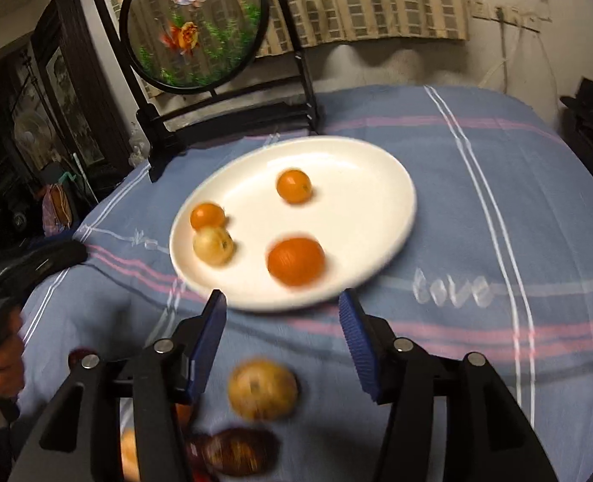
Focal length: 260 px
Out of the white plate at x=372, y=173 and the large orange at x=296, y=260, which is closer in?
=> the large orange
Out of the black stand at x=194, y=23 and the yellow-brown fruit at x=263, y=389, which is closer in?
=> the yellow-brown fruit
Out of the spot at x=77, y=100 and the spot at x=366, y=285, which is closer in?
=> the spot at x=366, y=285
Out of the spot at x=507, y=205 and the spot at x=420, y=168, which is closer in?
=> the spot at x=507, y=205
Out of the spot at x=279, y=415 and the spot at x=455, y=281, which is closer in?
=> the spot at x=279, y=415
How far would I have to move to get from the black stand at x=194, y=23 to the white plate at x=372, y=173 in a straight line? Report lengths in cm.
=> 38.5 cm
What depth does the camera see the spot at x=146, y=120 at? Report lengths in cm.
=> 43.9 cm
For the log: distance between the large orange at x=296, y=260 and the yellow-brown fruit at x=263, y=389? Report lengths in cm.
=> 9.3 cm
